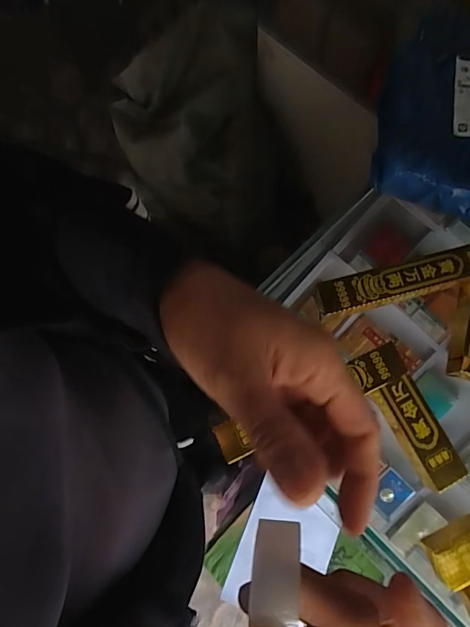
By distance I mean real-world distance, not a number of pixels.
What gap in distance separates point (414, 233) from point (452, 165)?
158 millimetres

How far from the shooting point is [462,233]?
60.2 centimetres

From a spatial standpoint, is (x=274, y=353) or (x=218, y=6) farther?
(x=218, y=6)

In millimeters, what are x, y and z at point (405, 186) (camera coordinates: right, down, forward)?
(230, -169, 522)

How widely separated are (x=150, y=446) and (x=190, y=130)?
2.980 ft

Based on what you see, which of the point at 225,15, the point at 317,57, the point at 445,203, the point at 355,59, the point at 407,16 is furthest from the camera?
the point at 225,15

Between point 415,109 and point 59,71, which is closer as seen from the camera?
point 415,109

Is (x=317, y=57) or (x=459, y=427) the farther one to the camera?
(x=317, y=57)

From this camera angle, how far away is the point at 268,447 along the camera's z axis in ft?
0.518

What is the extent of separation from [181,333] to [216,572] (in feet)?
2.090

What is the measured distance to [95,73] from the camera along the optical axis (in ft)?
5.978

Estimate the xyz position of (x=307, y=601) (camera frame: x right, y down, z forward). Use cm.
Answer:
(3.0, 11.4, 16.4)

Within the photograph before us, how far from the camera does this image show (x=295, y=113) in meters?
1.112

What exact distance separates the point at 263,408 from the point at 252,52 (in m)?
1.195

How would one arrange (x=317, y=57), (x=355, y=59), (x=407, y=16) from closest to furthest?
(x=407, y=16) → (x=355, y=59) → (x=317, y=57)

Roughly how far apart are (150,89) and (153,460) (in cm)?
99.3

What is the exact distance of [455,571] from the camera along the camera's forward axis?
16.35 inches

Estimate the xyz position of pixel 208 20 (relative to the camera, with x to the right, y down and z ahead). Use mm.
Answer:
(-65, -847, 1185)

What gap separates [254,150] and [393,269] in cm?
93.2

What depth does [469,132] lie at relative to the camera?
507mm

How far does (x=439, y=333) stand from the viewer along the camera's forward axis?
0.611 m

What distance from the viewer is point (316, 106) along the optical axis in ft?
3.354

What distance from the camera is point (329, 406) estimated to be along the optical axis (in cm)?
18.5
